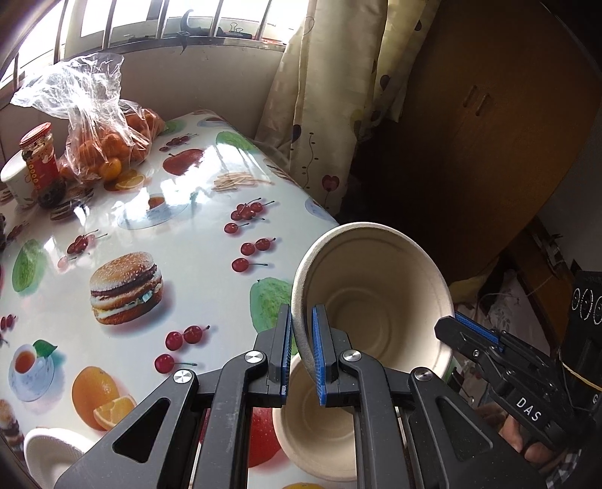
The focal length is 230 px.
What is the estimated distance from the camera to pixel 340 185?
21.47 inches

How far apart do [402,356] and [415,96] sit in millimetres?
907

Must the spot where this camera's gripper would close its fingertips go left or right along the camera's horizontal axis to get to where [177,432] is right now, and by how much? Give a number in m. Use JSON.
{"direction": "left", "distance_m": 0.034}

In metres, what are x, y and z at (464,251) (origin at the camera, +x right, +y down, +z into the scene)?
(0.626, -0.005, 0.718)

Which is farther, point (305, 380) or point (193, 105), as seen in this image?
point (193, 105)

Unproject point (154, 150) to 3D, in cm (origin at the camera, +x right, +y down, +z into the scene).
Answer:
(-27.9, -19.7, 35.1)

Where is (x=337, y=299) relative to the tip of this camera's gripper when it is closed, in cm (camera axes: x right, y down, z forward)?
(2.9, 0.1, 4.0)

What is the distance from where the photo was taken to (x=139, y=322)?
18.3cm

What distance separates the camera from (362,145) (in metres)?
0.89

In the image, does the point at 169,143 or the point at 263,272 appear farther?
the point at 169,143

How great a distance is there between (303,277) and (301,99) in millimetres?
449

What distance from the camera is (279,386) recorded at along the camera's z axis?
7.0cm

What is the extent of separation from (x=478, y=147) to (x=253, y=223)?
78.8 centimetres

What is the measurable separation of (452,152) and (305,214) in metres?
0.69

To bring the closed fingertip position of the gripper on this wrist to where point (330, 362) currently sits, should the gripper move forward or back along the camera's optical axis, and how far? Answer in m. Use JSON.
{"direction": "back", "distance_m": 0.054}

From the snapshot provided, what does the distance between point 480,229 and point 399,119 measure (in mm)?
520

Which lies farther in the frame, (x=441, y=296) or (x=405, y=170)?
(x=405, y=170)

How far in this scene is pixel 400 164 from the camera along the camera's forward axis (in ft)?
2.63

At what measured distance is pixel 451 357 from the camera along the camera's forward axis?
12.4cm

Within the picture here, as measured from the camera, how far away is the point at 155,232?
0.25m

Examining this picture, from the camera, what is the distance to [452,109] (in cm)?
57.1

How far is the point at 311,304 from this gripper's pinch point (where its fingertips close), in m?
0.02

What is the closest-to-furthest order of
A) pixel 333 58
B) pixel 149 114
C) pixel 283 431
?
pixel 283 431 < pixel 149 114 < pixel 333 58

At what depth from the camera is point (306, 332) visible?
11.4 centimetres

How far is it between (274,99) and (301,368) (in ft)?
2.20

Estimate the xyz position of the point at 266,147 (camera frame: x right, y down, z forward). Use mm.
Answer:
(-102, -328, 667)

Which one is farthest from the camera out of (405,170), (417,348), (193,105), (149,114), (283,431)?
(405,170)
